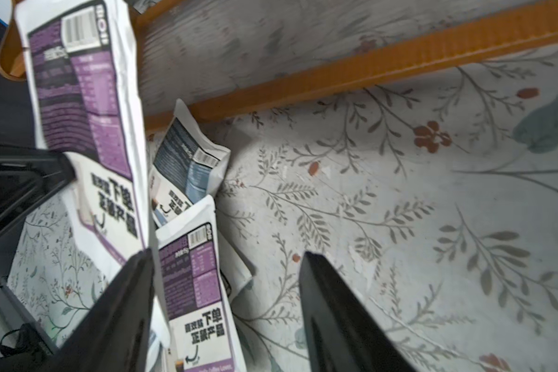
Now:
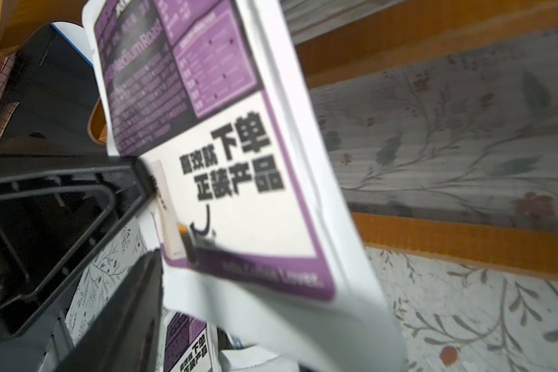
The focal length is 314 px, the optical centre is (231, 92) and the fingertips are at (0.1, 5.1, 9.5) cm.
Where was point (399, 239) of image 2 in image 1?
[278, 94]
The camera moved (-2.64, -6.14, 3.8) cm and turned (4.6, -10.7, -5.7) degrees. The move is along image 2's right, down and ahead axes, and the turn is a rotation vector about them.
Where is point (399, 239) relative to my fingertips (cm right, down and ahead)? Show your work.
In image 1: (278, 94)
Lens distortion: small, but non-square pixels can throw off triangulation
Depth by eye ≈ 20.4 cm
Right of the camera ≈ 11.0 cm
Down from the camera ≈ 8.9 cm
From the fingertips = (right, down, depth) - fingertips = (11.0, 8.9, 20.4) - (0.1, 5.1, 9.5) = (10.9, 3.8, 10.9) cm
Would closing now pinch that exact spot? no
